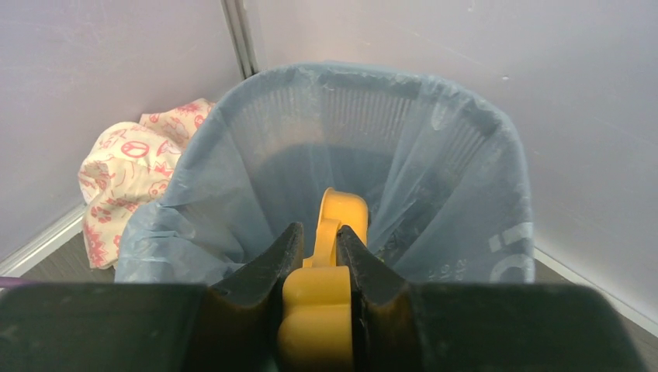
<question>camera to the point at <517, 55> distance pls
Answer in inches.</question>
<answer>14.3</answer>
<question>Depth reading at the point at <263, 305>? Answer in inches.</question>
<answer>2.7</answer>
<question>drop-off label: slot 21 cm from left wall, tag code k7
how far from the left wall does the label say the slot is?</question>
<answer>21 cm</answer>
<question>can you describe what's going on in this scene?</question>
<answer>a black gripper with orange-yellow fingers is reaching towards an open container lined with a translucent bluish plastic bag. a crumpled cream cloth with a reddish pattern lies beside it, and there are plain pale panels behind.</answer>
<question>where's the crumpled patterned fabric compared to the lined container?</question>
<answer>next to it, on the left</answer>
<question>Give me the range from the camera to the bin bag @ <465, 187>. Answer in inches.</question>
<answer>11.2</answer>
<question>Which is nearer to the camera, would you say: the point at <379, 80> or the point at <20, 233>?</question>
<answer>point at <379, 80></answer>
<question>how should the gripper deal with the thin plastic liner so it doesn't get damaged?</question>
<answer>keep the fingertips from snagging or pulling on it, since thin plastic tears easily.</answer>
